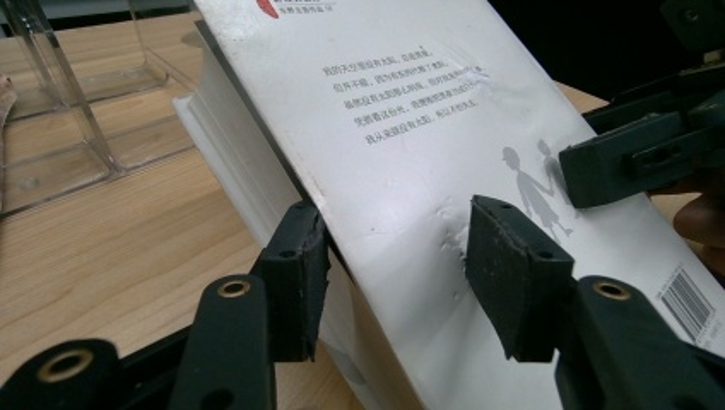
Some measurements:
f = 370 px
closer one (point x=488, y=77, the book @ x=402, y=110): book @ x=402, y=110
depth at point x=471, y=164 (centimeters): 13
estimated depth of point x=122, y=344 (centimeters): 16
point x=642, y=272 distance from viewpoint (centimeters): 14
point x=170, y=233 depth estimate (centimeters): 20
